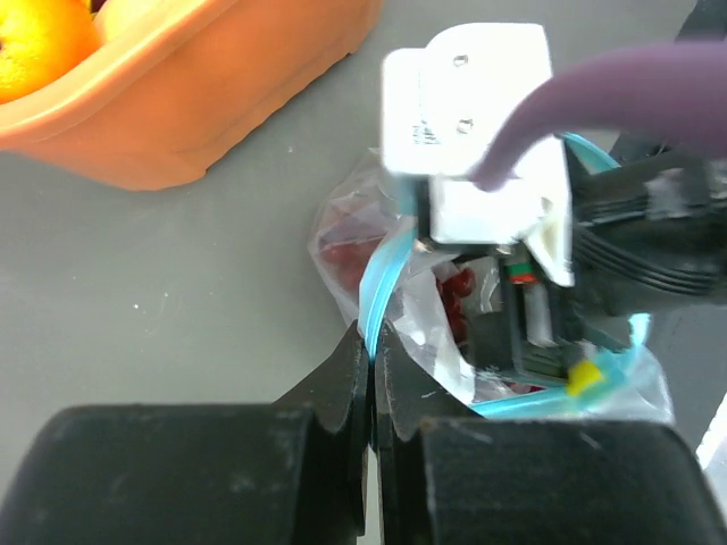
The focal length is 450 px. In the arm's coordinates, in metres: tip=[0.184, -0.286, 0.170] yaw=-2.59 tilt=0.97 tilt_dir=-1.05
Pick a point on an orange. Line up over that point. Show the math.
Orange: pixel (47, 34)
Going straight down, the gripper lands at: (365, 323)
Error right in the picture ≈ -0.123 m
Error up in the picture ≈ 0.111 m
Picture right, in the arm's axes = (cos(yaw), sin(yaw)) = (cos(-2.59), sin(-2.59)) = (-0.852, -0.524)
Picture up, in the arm's axes = (-sin(yaw), cos(yaw)) = (0.524, -0.852)
Move = error right × picture right + error up × picture up = -0.123 × (-0.852, -0.524) + 0.111 × (0.524, -0.852) = (0.163, -0.030) m
New position = tip + move = (0.184, -0.286) + (0.163, -0.030) = (0.347, -0.316) m
Distance to move = √(0.163² + (-0.030)²) = 0.166 m
Lined up already (within 0.02 m)? 0.166 ≥ 0.02, so no
